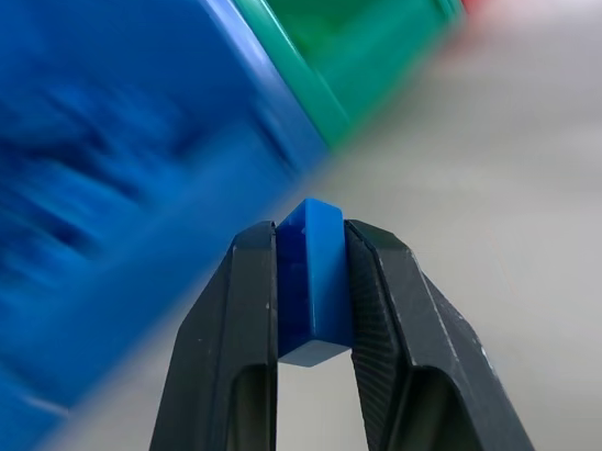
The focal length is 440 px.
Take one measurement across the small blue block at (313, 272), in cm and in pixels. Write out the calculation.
Real span ≈ 3.3 cm
Edge pixels: (312, 199), (315, 364)
Span in pixels = √((315 - 312)² + (364 - 199)²) = 165 px
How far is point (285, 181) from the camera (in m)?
0.147
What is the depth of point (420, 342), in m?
0.060
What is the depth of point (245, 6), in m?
0.138
